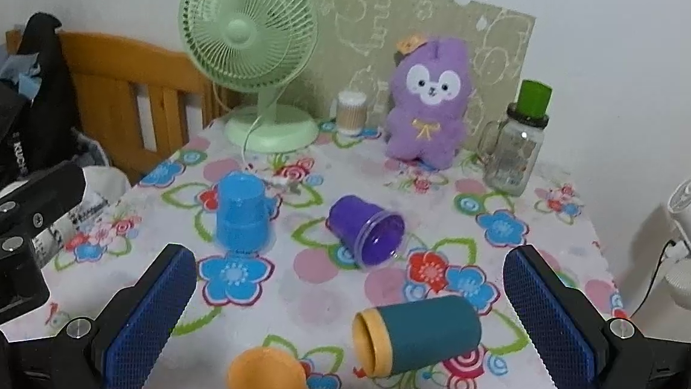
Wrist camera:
right or left: where does the purple cup have to go to get to the green fan?
Left.

Considering only the image's vertical axis, to reach the purple cup, which way does the green fan need to move?
Down.

